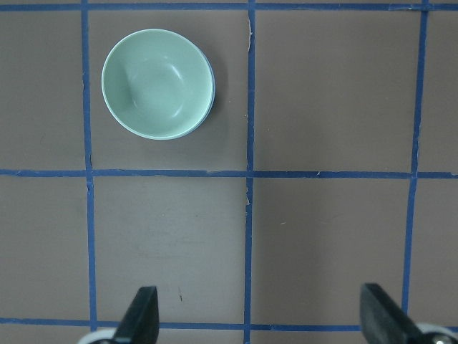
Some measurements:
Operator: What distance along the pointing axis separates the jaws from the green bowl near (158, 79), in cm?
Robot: 32.5
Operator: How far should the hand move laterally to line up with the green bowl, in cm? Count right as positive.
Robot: -11.7
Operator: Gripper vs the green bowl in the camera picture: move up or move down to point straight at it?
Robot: up
